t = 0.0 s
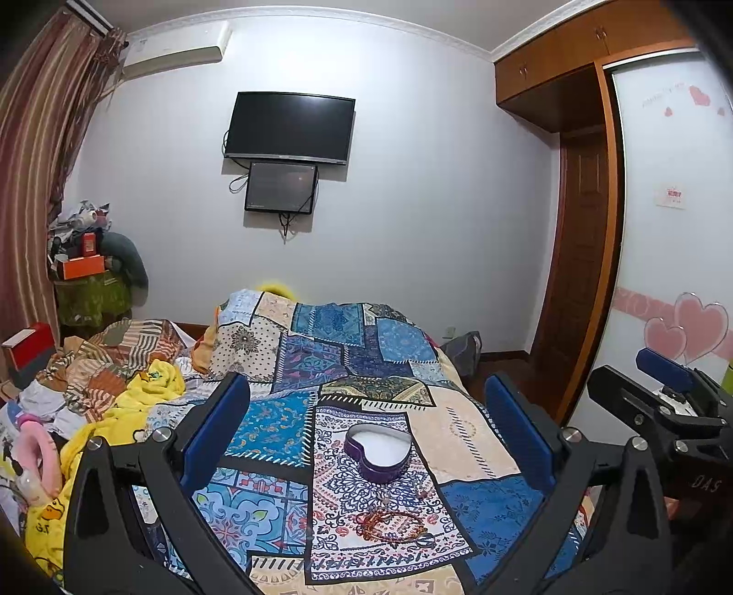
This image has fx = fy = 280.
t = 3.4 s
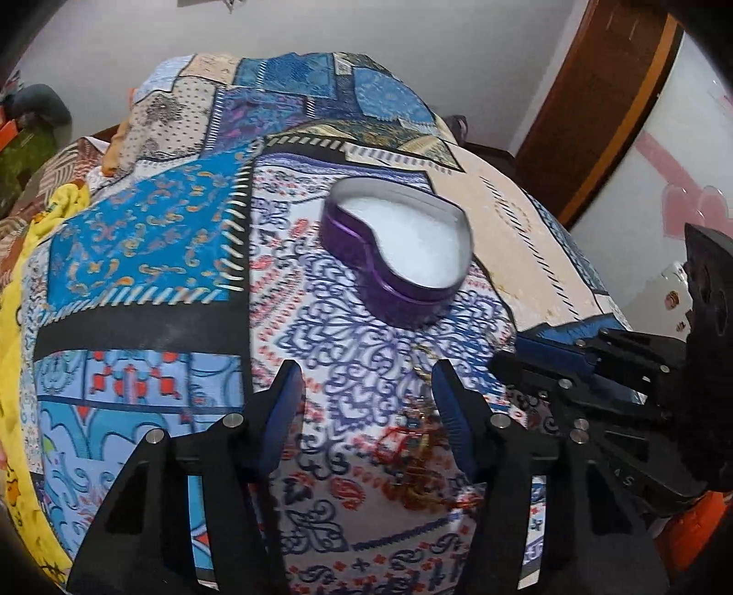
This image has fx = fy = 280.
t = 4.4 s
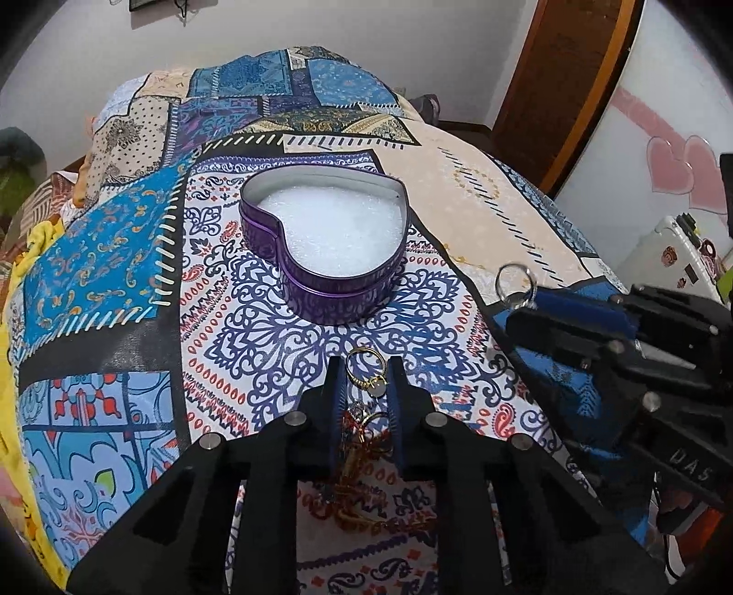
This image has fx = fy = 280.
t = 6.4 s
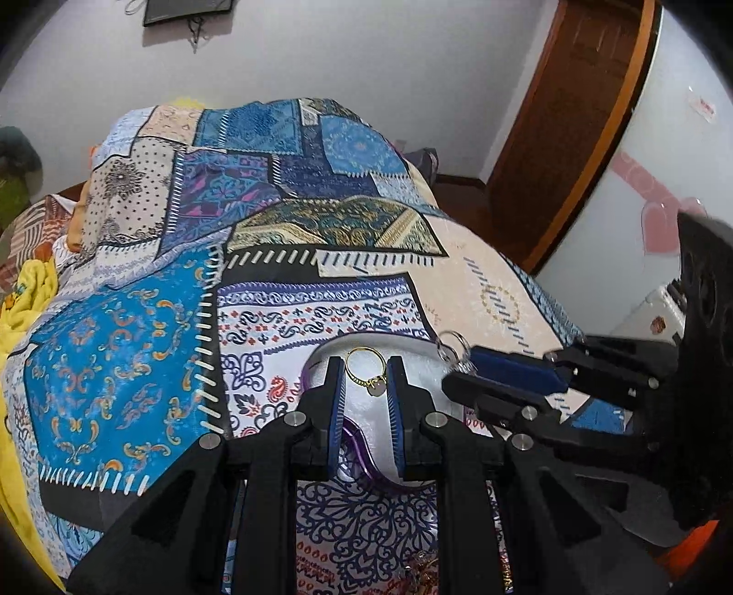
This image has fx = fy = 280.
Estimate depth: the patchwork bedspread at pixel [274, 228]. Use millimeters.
246 millimetres, roughly.
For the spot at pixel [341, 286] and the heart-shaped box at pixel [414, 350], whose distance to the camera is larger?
I'd go with the spot at pixel [341, 286].
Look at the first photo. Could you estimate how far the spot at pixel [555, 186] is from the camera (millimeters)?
Around 1845 millimetres.
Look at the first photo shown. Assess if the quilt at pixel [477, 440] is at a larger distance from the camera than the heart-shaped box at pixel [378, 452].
yes
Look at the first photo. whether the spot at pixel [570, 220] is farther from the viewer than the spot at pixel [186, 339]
yes
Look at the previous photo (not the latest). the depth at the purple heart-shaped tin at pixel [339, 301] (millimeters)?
Maybe 125 millimetres.
